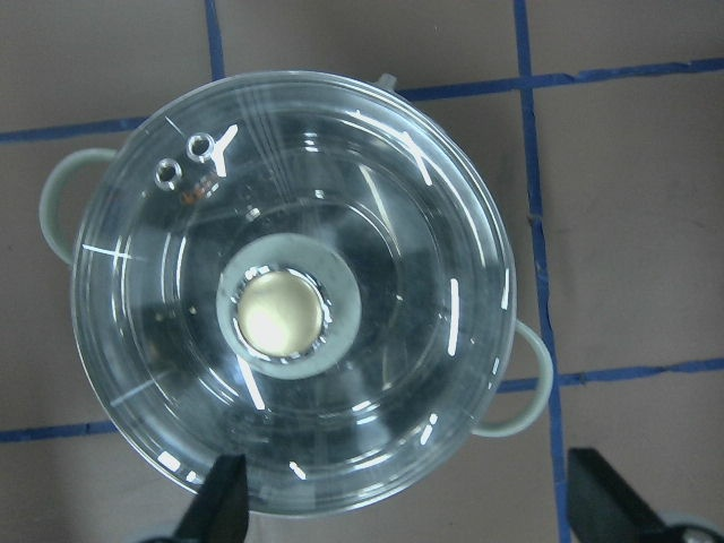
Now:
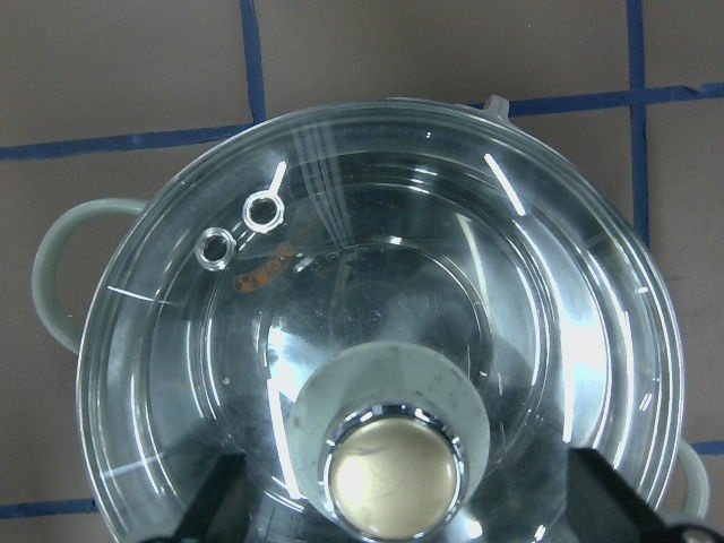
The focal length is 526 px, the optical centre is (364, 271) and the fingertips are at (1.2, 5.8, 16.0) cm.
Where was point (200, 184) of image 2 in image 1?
[159, 133]
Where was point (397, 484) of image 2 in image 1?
[281, 315]
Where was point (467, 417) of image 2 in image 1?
[343, 288]
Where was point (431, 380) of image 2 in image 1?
[316, 261]
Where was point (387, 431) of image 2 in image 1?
[275, 280]
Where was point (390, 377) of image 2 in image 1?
[286, 254]
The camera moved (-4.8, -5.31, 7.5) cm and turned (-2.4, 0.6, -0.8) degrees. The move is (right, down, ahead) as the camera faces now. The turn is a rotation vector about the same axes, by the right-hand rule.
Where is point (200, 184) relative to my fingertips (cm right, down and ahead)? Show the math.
Same point in image 1: (159, 133)
Lens distortion: small
With the camera's turn undone = (159, 133) rotated by (2.4, -0.6, 0.8) degrees = (152, 106)
Parallax in y = 106 - 184 = -78 px
Pixels from centre = 106 - 271 = -165 px
Depth = (focal length * move down - pixels from centre * move ahead) / parallax = (526 * (-5.31) - (-165) * 7.5) / (-78) = (-2793.06 - (-1237.5)) / (-78) = -1555.56 / (-78) = 19.9 cm
Right of the camera = (x - centre x) * depth / focal length = (200 - 364) * 19.9 / 526 = -6.2 cm
Down from the camera = (y - centre y) * depth / focal length = (184 - 271) * 19.9 / 526 = -3.3 cm
Offset = (right, down, depth) - fingertips = (-6.2, -3.3, 19.9) - (1.2, 5.8, 16.0) = (-7.4, -9.1, 3.9) cm
Between the fingers? no
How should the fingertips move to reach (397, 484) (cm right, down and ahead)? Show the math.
Same point in image 1: (281, 315)
Lens distortion: small
With the camera's turn undone = (281, 315) rotated by (2.4, -0.6, 0.8) degrees = (275, 292)
Parallax in y = 292 - 484 = -192 px
Pixels from centre = 292 - 271 = 21 px
Depth = (focal length * move down - pixels from centre * move ahead) / parallax = (526 * (-5.31) - 21 * 7.5) / (-192) = (-2793.06 - 157.5) / (-192) = -2950.56 / (-192) = 15.4 cm
Right of the camera = (x - centre x) * depth / focal length = (397 - 364) * 15.4 / 526 = 1.0 cm
Down from the camera = (y - centre y) * depth / focal length = (484 - 271) * 15.4 / 526 = 6.2 cm
Offset = (right, down, depth) - fingertips = (1.0, 6.2, 15.4) - (1.2, 5.8, 16.0) = (-0.2, 0.4, -0.6) cm
Between the fingers? yes
